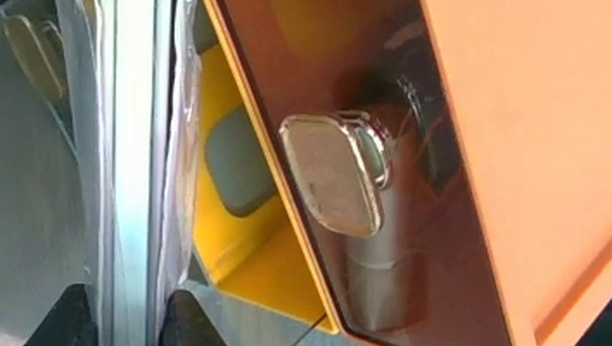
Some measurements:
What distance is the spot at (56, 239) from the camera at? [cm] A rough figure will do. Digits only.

35

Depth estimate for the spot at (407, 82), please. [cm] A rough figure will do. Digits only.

19

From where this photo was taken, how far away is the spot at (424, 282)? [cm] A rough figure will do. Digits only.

23

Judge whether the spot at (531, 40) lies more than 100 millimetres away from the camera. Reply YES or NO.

YES

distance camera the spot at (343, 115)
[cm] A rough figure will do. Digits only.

21

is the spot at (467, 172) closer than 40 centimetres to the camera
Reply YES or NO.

YES

